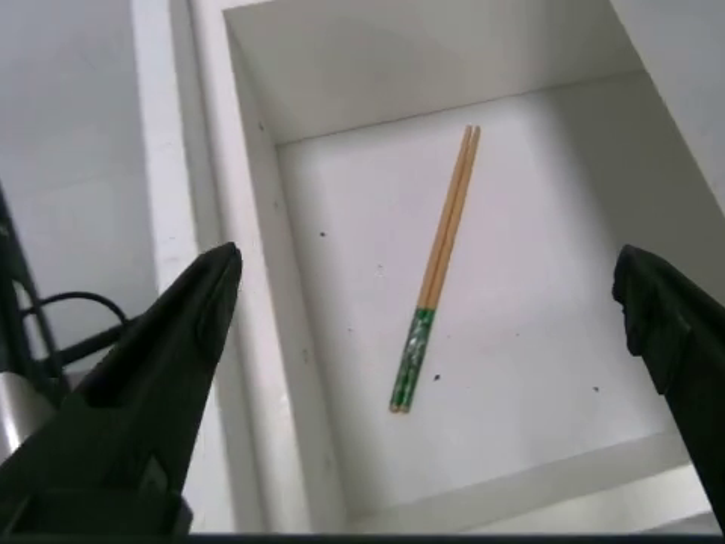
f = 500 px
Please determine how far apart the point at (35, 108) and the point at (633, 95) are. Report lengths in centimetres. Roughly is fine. The distance is about 93 cm.
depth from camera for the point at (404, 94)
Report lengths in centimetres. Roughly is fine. About 37 cm from the camera.
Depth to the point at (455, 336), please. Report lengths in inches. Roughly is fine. Roughly 13 in.
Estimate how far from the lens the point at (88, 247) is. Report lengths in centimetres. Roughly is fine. Approximately 76 cm.
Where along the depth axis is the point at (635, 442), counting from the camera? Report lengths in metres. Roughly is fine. It's about 0.29 m away.
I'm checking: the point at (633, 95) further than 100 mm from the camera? Yep.
